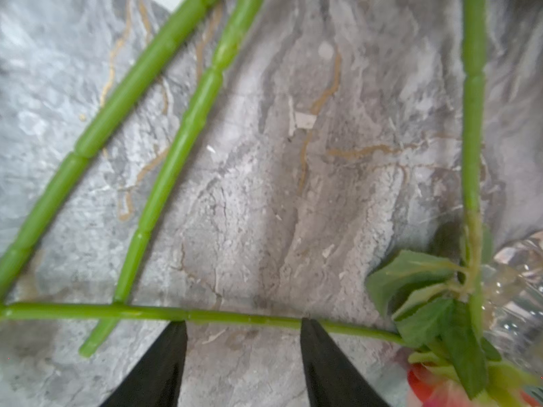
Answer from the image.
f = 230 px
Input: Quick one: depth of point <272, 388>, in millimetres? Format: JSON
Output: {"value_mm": 152}
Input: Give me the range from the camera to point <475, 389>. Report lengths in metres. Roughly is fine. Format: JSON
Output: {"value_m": 0.14}
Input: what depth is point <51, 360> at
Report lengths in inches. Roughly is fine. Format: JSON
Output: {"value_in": 3}
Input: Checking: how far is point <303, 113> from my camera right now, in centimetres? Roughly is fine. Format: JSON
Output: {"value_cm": 8}
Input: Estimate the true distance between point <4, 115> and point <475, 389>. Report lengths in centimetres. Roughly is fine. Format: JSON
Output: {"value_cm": 24}
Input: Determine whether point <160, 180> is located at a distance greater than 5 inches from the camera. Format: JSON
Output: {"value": false}
